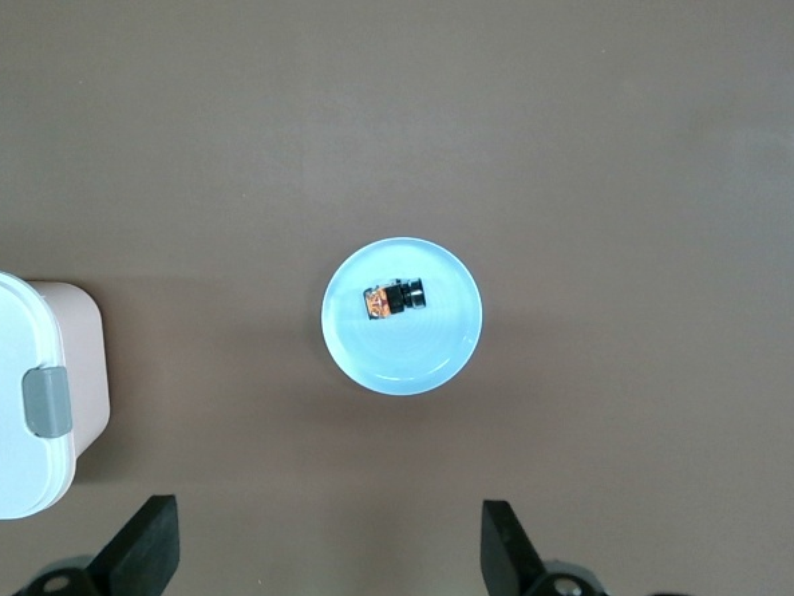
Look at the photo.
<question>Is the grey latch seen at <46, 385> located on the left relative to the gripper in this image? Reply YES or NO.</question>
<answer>YES.</answer>
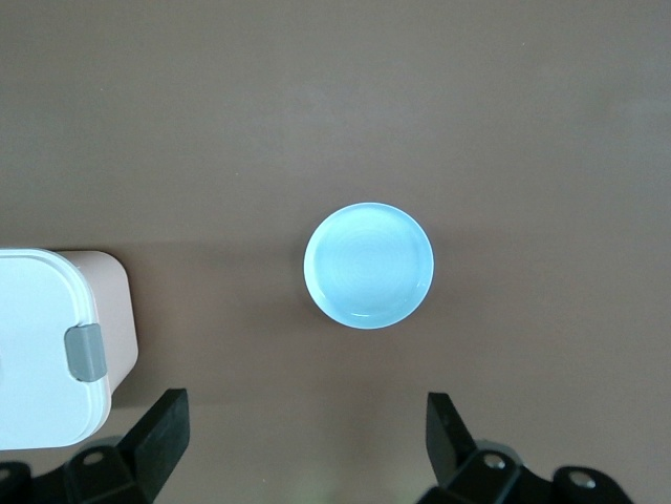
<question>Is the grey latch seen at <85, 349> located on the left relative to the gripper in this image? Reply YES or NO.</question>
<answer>YES.</answer>
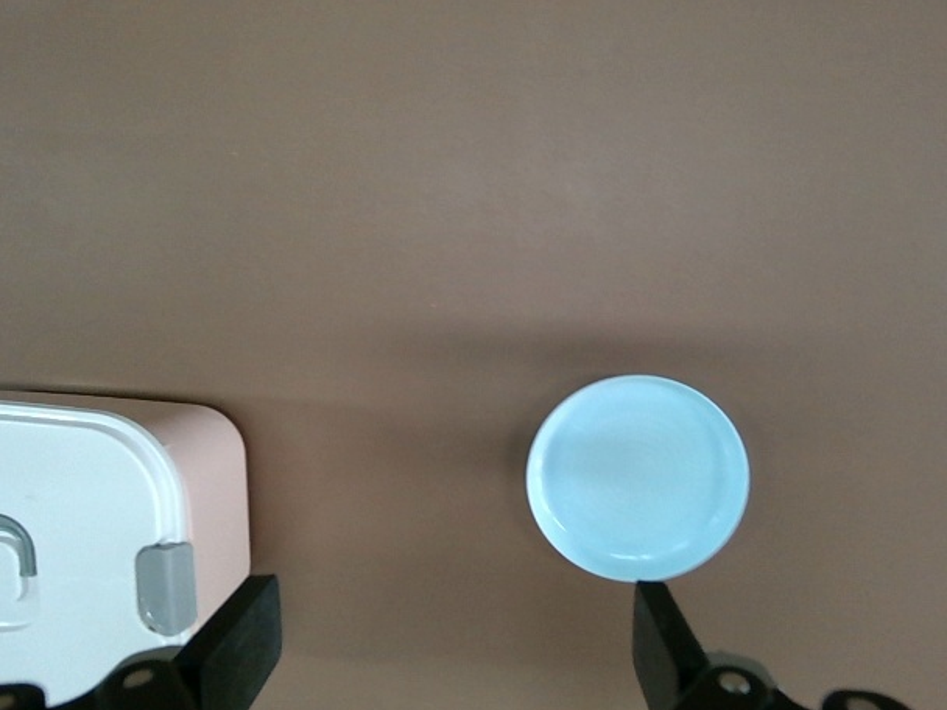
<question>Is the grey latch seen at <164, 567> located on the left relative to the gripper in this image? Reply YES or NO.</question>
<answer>YES.</answer>
